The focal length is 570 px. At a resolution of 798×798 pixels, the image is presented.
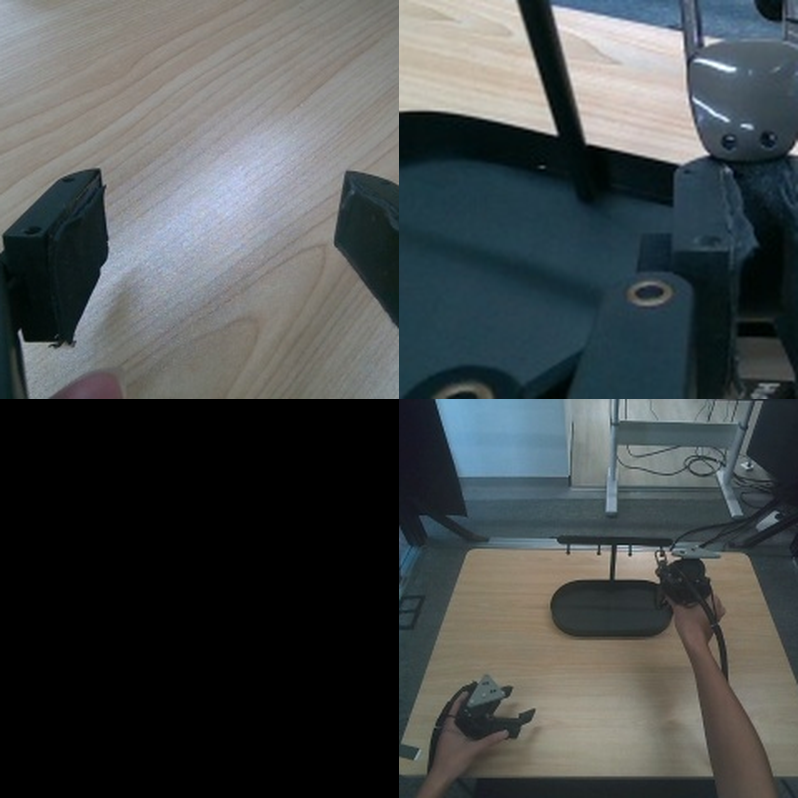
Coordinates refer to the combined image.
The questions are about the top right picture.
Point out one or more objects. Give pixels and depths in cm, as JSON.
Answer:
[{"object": "metal clip", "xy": [745, 55], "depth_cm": 10.7}]

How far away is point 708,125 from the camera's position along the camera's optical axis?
0.11m

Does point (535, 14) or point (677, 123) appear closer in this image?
point (535, 14)

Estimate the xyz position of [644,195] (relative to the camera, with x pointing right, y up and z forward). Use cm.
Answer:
(2.5, 0.2, 30.3)

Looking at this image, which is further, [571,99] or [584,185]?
[584,185]

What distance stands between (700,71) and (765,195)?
0.096 feet

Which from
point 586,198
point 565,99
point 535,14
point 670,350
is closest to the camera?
point 670,350

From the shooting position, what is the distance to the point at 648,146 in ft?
1.10

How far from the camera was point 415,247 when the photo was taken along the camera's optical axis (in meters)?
0.31

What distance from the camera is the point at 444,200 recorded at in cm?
32.3

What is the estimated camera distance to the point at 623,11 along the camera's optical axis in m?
1.50

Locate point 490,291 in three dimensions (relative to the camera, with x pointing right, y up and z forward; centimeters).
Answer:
(-4.9, -4.4, 28.6)

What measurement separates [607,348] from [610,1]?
5.150 ft

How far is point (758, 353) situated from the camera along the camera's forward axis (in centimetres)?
9.2

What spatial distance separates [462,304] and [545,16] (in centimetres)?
14.4

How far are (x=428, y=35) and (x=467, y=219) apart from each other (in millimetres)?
174

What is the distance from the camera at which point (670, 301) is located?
0.233 feet

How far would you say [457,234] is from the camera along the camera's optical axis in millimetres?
309
